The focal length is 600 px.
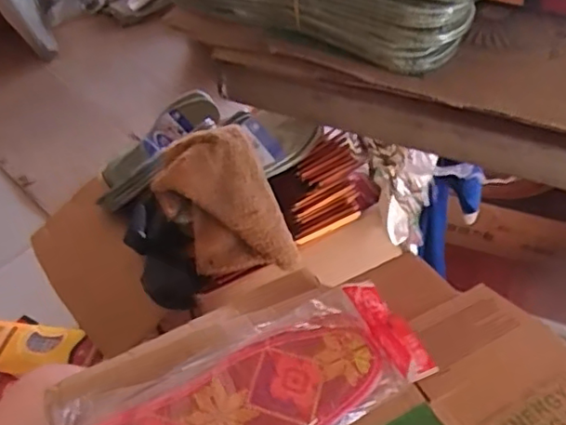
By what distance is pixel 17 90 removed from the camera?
1674mm

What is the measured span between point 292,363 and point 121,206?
1.555 feet

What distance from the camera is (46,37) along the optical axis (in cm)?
171.3

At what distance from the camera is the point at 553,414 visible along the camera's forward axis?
47.9 cm

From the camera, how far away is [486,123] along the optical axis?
333mm

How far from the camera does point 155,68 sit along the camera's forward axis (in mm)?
1782

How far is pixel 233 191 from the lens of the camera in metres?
0.77

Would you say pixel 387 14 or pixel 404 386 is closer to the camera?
pixel 387 14

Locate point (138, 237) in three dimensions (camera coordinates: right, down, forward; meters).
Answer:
(-0.194, 0.034, 0.807)

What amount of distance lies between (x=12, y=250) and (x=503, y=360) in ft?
3.52

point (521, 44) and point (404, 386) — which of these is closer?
point (521, 44)

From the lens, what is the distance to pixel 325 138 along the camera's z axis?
855mm

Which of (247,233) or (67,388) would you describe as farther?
(247,233)

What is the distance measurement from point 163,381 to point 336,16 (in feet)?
0.98

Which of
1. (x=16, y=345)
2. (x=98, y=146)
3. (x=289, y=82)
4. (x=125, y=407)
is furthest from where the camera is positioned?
(x=98, y=146)

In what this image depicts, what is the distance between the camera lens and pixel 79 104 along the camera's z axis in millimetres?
1713

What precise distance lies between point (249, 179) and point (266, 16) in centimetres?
39.7

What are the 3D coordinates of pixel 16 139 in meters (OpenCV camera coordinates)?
(-0.685, -0.184, 1.569)

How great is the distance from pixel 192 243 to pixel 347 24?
0.50 meters

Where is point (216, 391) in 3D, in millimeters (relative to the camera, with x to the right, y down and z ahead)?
(-52, 139, 456)

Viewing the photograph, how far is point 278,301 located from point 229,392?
119mm

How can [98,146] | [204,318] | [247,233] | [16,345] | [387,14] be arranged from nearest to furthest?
[387,14] < [204,318] < [247,233] < [16,345] < [98,146]

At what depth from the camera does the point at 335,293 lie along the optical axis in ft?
1.75
